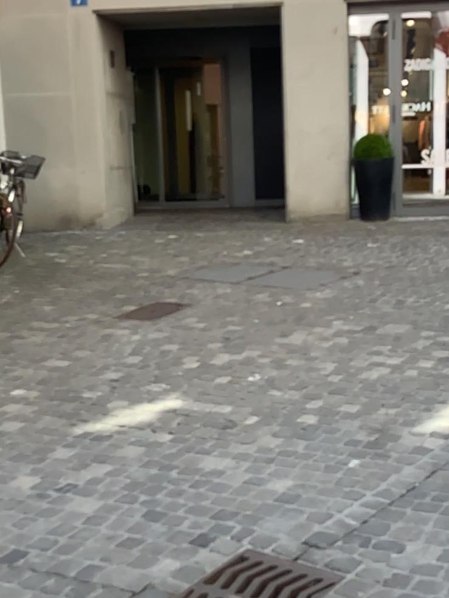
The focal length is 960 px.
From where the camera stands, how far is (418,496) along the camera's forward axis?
3380 millimetres

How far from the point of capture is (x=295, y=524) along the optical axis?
326cm

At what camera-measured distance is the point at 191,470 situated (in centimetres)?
379

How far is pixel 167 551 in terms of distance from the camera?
3.14m

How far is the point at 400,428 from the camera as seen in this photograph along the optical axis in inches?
160

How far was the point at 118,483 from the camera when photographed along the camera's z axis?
3711 millimetres

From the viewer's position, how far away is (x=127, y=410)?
4.55 metres
